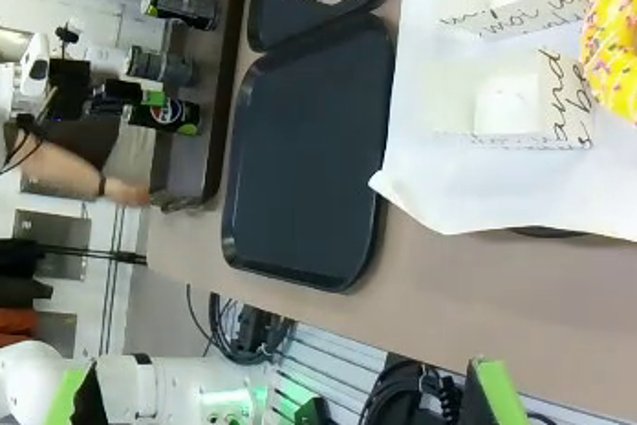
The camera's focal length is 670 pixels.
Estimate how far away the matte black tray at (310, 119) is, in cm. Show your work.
Actual size ≈ 26.6 cm
Edge pixels: (293, 281), (320, 28)
Apparent size = √((320 - 293)² + (281 - 28)²) = 254 px
Distance = focal length · actual size / apparent size = 670 · 26.6 / 254 = 70.2 cm
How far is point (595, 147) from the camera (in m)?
0.355
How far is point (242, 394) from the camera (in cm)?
102.4
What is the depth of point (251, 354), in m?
1.061
